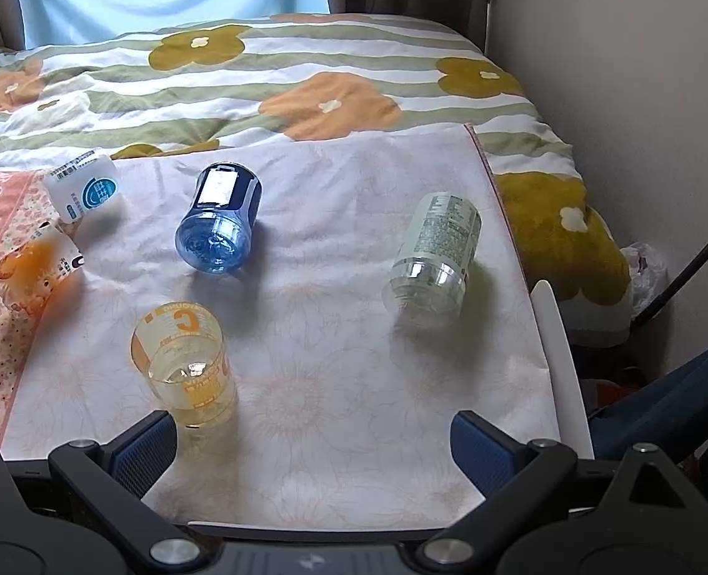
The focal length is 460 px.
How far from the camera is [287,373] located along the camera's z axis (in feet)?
1.13

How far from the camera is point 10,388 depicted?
1.023 feet

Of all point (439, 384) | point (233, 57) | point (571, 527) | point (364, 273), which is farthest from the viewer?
point (233, 57)

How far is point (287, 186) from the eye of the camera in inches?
18.66

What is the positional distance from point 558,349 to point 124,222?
0.42 m

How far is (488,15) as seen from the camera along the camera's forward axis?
4.261ft

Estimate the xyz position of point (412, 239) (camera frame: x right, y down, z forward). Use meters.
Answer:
(0.046, -0.038, 0.368)

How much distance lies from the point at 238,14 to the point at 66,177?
1.32 m

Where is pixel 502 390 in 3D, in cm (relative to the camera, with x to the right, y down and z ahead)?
(11.5, 7.8, 33.9)

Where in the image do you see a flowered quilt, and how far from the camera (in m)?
(192, 78), 0.962 m

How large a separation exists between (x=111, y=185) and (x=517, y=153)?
63.9 cm

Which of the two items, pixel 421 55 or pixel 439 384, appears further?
pixel 421 55

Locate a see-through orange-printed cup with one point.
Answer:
[185, 363]

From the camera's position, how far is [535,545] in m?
0.06

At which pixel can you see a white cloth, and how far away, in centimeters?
(334, 348), 36.0 centimeters

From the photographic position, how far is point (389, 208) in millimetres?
461

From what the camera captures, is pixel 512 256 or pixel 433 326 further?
pixel 512 256

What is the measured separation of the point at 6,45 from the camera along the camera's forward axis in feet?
3.85

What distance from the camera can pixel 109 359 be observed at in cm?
33.8

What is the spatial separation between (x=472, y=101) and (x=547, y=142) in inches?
7.98
